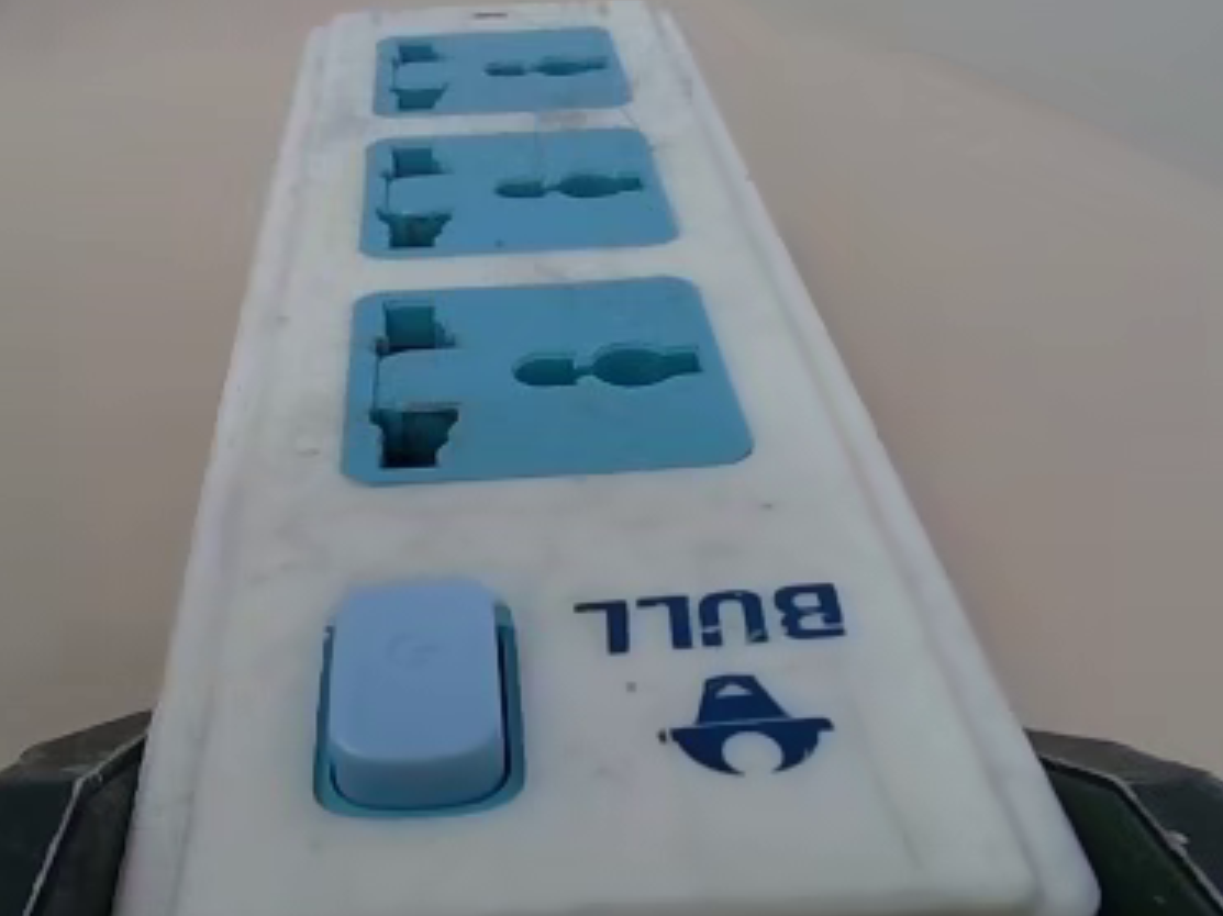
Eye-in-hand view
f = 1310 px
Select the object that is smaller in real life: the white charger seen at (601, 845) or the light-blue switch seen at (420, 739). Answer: the light-blue switch
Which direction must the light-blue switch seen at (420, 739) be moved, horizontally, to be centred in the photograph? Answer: right
